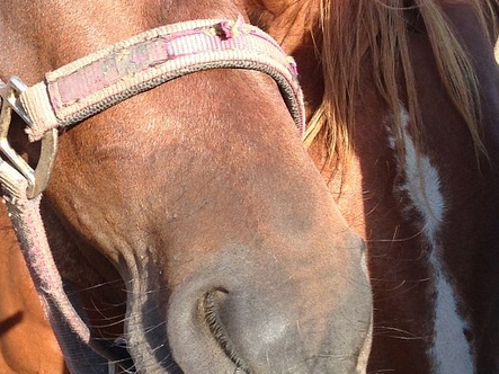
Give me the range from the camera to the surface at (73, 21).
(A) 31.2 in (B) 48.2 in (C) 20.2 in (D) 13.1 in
A
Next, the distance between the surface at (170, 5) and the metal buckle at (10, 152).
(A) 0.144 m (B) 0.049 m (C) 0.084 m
A
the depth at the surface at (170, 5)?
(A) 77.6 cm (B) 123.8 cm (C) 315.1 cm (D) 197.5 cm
A
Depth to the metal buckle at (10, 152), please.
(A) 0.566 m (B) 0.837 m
B
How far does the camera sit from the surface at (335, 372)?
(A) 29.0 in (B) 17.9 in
A
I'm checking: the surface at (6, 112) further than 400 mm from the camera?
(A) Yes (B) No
A
